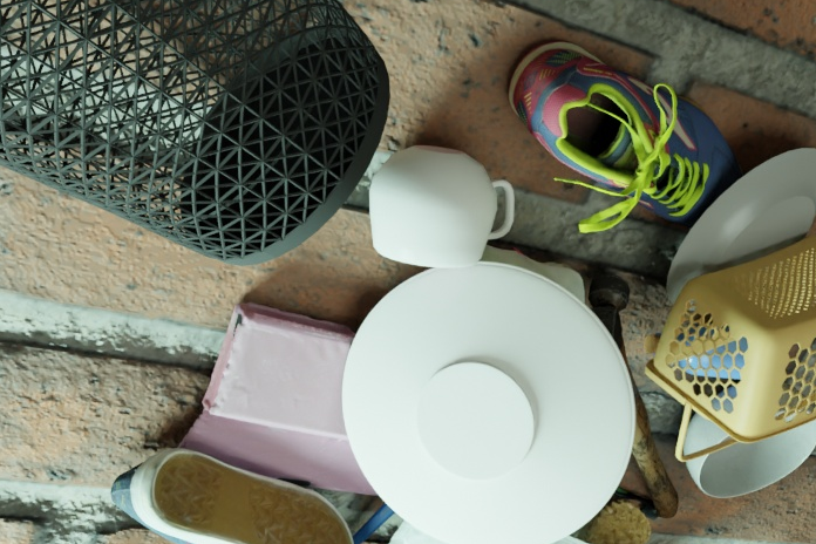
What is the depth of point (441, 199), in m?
0.73
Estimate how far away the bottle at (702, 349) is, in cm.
98.0
